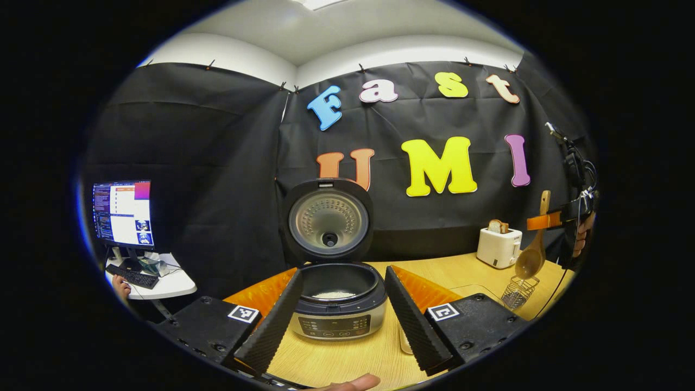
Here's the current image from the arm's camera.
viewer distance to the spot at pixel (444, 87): 62.6 cm
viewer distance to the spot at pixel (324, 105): 95.6 cm
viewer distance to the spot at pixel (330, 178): 36.6 cm
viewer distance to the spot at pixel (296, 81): 113.3 cm
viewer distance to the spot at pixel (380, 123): 81.5 cm
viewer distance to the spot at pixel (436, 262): 65.4 cm
